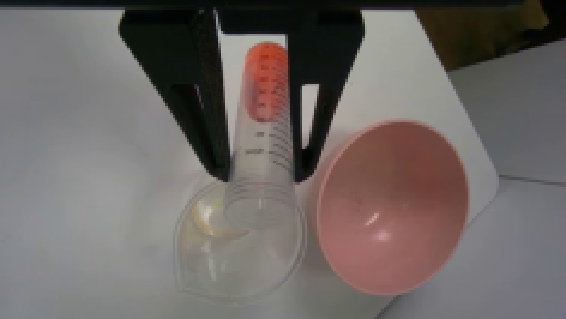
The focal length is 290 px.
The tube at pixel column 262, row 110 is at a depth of 129 mm.
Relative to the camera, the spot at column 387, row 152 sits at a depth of 293 mm.
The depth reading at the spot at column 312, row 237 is 303 mm.
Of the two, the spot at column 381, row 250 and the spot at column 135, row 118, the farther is the spot at column 381, row 250.
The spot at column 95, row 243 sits 245 mm from the camera.
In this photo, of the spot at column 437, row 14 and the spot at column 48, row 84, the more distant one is the spot at column 437, row 14.
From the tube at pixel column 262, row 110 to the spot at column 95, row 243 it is 215 mm.
